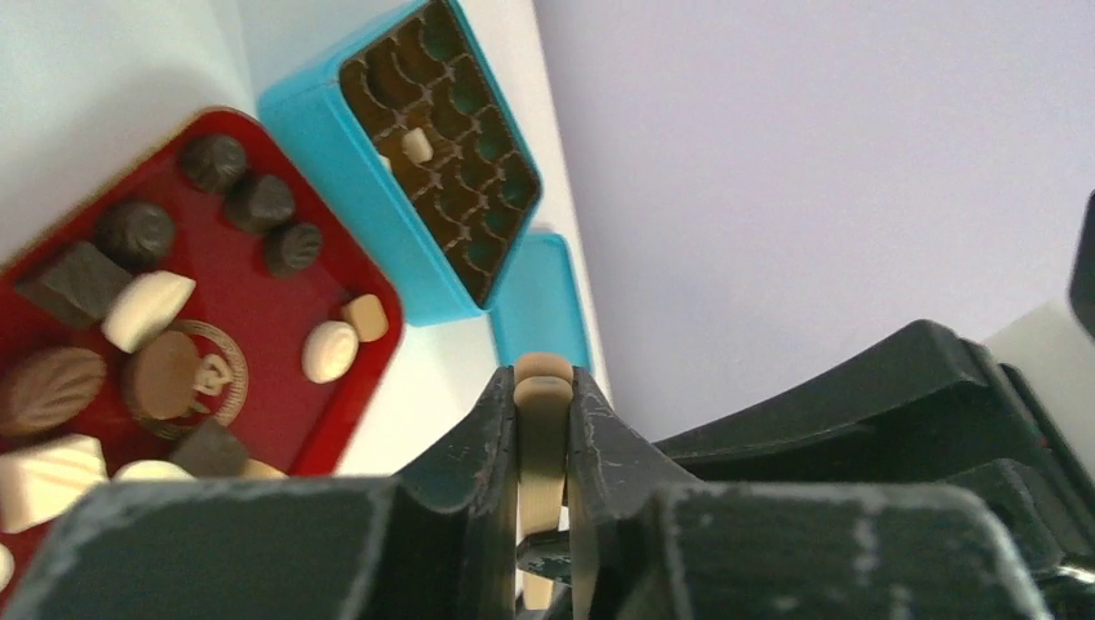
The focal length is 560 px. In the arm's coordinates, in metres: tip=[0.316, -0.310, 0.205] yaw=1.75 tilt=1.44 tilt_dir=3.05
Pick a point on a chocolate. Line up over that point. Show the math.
Chocolate: pixel (51, 386)
Spot straight below the gripper: (135, 434)
Offset right in the image: about -0.038 m
Offset up in the image: about 0.010 m
Image right, in the arm's axes = (cos(yaw), sin(yaw)) = (cos(1.75), sin(1.75)) = (-0.178, 0.984)
Image up, in the arm's axes = (-sin(yaw), cos(yaw)) = (-0.984, -0.178)
Move = offset right * image right + offset up * image up = -0.038 * (-0.178, 0.984) + 0.010 * (-0.984, -0.178) = (-0.003, -0.039) m
Goal = tip + move = (0.316, -0.310) + (-0.003, -0.039) = (0.313, -0.349) m
Distance to move = sqrt((-0.003)^2 + (-0.039)^2) = 0.039 m
Lined up before the move (within 0.02 m)? 0.039 >= 0.02, so no
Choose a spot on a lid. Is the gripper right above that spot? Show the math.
Lid: pixel (537, 323)
Spot straight below the gripper: (135, 434)
Offset right in the image: about 0.342 m
Offset up in the image: about 0.166 m
Image right, in the arm's axes = (cos(yaw), sin(yaw)) = (cos(1.75), sin(1.75)) = (-0.178, 0.984)
Image up, in the arm's axes = (-sin(yaw), cos(yaw)) = (-0.984, -0.178)
Move = offset right * image right + offset up * image up = 0.342 * (-0.178, 0.984) + 0.166 * (-0.984, -0.178) = (-0.224, 0.307) m
Goal = tip + move = (0.316, -0.310) + (-0.224, 0.307) = (0.092, -0.003) m
Distance to move = sqrt((-0.224)^2 + 0.307^2) = 0.380 m
Lined up (within 0.02 m)? 0.380 >= 0.02, so no
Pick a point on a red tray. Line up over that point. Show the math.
Red tray: pixel (248, 317)
Spot straight below the gripper: (135, 434)
Offset right in the image: about 0.037 m
Offset up in the image: about 0.065 m
Image right, in the arm's axes = (cos(yaw), sin(yaw)) = (cos(1.75), sin(1.75)) = (-0.178, 0.984)
Image up, in the arm's axes = (-sin(yaw), cos(yaw)) = (-0.984, -0.178)
Move = offset right * image right + offset up * image up = 0.037 * (-0.178, 0.984) + 0.065 * (-0.984, -0.178) = (-0.071, 0.025) m
Goal = tip + move = (0.316, -0.310) + (-0.071, 0.025) = (0.245, -0.285) m
Distance to move = sqrt((-0.071)^2 + 0.025^2) = 0.075 m
Lined up before the move (within 0.02 m)? 0.075 >= 0.02, so no
